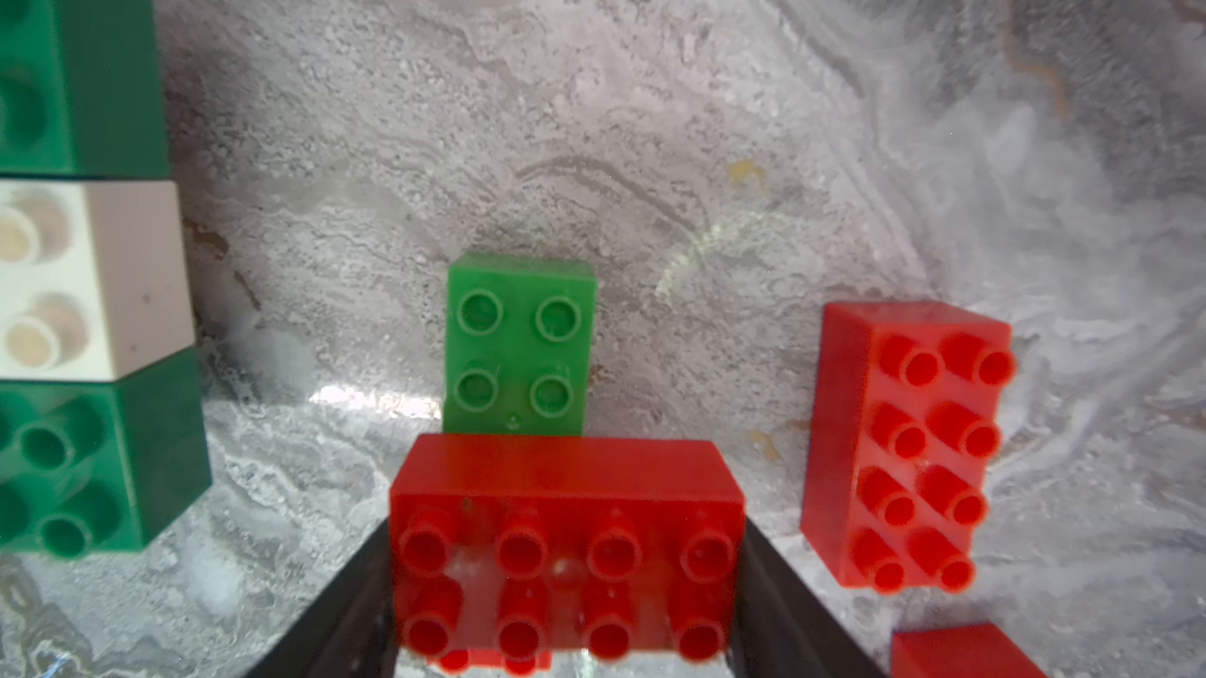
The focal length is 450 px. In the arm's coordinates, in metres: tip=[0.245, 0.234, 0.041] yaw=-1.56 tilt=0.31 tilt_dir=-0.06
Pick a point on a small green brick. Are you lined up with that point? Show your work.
Small green brick: pixel (67, 470)
Where the gripper would land: (562, 540)
Error right in the image ≈ -0.084 m
Error up in the image ≈ 0.024 m
Image right, in the arm's axes = (cos(yaw), sin(yaw)) = (cos(-1.56), sin(-1.56)) = (0.011, -1.000)
Image up, in the arm's axes = (-sin(yaw), cos(yaw)) = (1.000, 0.011)
Move = error right × image right + error up × image up = -0.084 × (0.011, -1.000) + 0.024 × (1.000, 0.011) = (0.023, 0.084) m
Target = tip + move = (0.245, 0.234) + (0.023, 0.084) = (0.268, 0.318) m
Length of the move = √(0.023² + 0.084²) = 0.087 m
Lined up (within 0.02 m)? 0.087 ≥ 0.02, so no
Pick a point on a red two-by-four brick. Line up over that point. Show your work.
Red two-by-four brick: pixel (565, 543)
Where the gripper would land: (562, 540)
Error right in the image ≈ 0.000 m
Error up in the image ≈ 0.012 m
Image right, in the arm's axes = (cos(yaw), sin(yaw)) = (cos(-1.56), sin(-1.56)) = (0.011, -1.000)
Image up, in the arm's axes = (-sin(yaw), cos(yaw)) = (1.000, 0.011)
Move = error right × image right + error up × image up = 0.000 × (0.011, -1.000) + 0.012 × (1.000, 0.011) = (0.012, 0.000) m
Target = tip + move = (0.245, 0.234) + (0.012, 0.000) = (0.257, 0.234) m
Length of the move = √(0.012² + 0.000²) = 0.012 m
Already lined up (within 0.02 m)? 0.012 < 0.02, so yes
